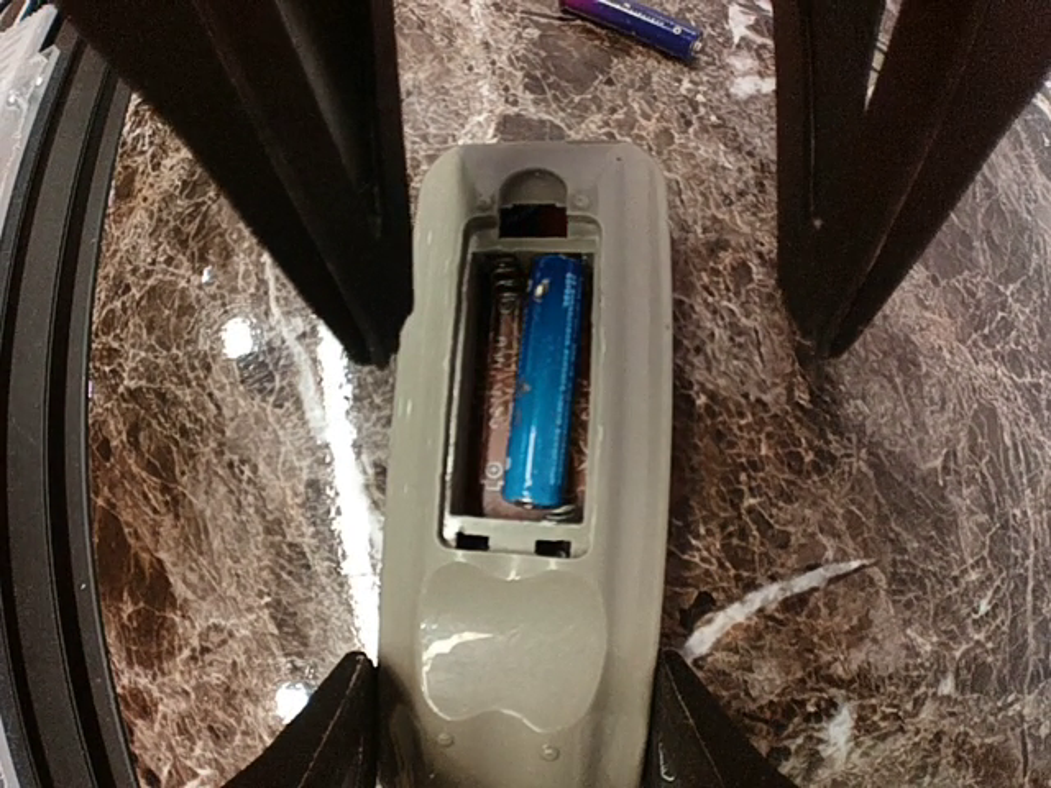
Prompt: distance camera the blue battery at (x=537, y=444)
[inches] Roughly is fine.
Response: 4 inches.

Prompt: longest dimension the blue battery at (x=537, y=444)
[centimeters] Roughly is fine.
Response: 4 centimeters.

